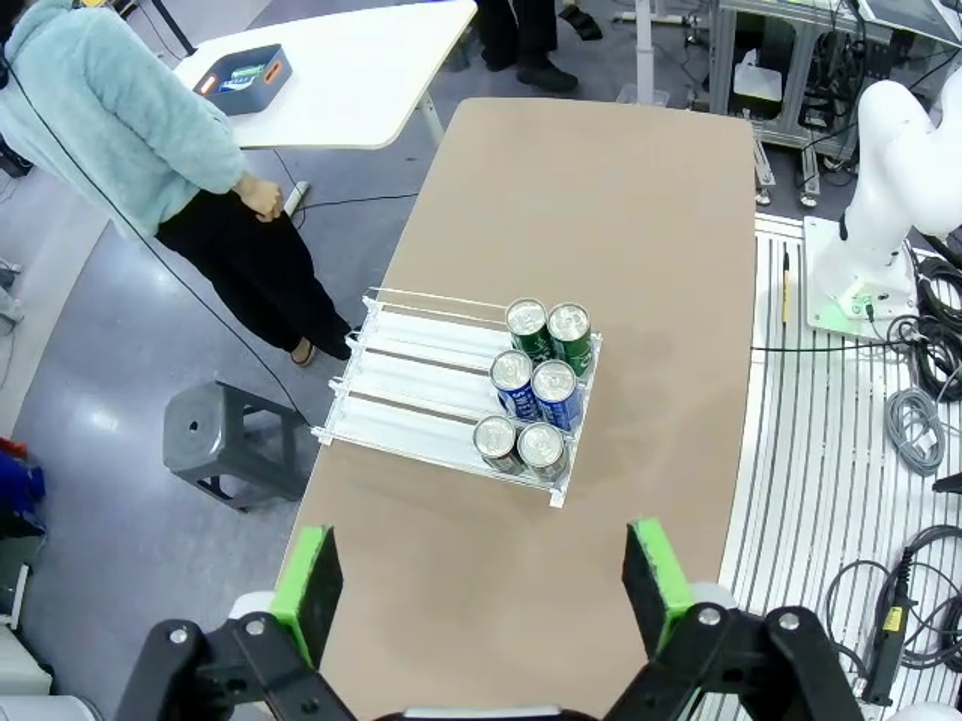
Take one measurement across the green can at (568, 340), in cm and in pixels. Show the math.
True size ≈ 4.3 cm
Edge pixels: (554, 342), (589, 338)
Size in the image = √((589 - 554)² + (342 - 338)²) = 35 px
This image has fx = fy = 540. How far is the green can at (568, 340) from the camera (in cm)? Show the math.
Distance = focal length · true size / size in the image = 540 · 4.3 / 35 = 66.3 cm
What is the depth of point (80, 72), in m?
0.628
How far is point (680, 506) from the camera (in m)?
0.658
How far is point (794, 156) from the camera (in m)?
1.839
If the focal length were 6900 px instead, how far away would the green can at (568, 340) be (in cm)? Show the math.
Distance = focal length · true size / size in the image = 6900 · 4.3 / 35 = 847.7 cm
